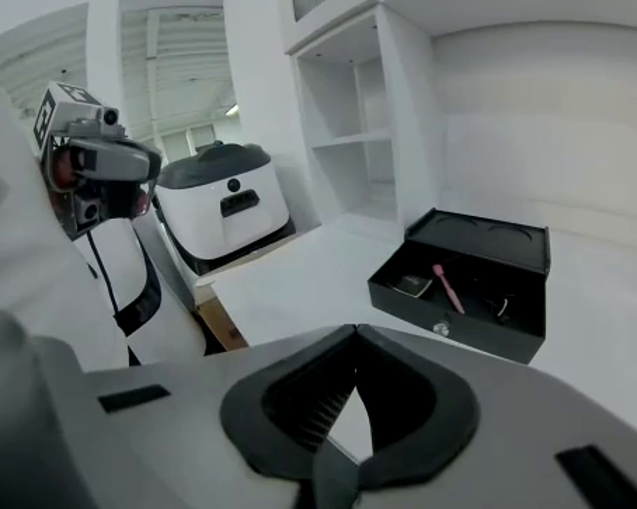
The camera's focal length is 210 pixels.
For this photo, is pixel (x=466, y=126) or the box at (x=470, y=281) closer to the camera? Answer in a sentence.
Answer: For pixel (x=466, y=126) versus the box at (x=470, y=281), closer to the camera is the box at (x=470, y=281).
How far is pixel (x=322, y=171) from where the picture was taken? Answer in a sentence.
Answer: Pixel (x=322, y=171) has a depth from the camera of 58cm.
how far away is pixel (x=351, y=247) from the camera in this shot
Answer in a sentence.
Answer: From where the picture was taken, pixel (x=351, y=247) is about 51cm away.
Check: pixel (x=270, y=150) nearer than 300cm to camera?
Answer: Yes
